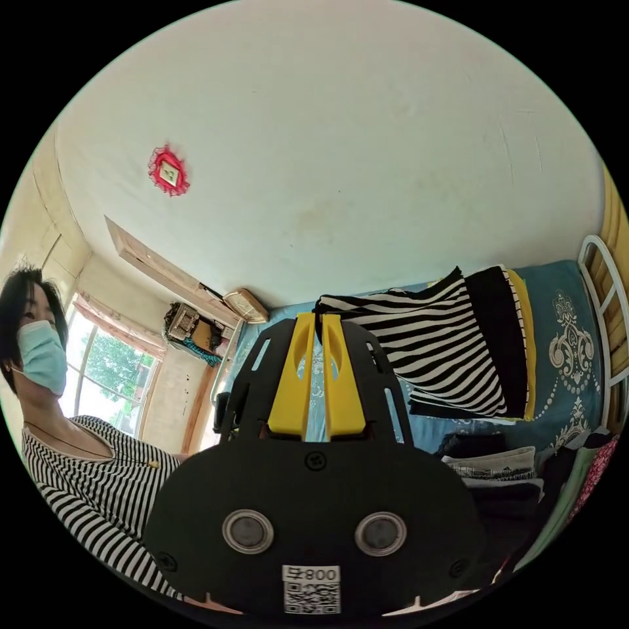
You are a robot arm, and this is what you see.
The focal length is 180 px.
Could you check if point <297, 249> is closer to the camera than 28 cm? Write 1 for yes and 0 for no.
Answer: 0
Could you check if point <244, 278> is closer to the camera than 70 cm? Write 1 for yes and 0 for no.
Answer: 0
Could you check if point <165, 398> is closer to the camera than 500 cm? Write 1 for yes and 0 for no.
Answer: 1
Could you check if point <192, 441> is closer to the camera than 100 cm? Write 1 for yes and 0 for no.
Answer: 0
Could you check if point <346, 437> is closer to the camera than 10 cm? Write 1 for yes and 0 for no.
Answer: 1
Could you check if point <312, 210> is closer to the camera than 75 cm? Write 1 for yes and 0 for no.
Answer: 1
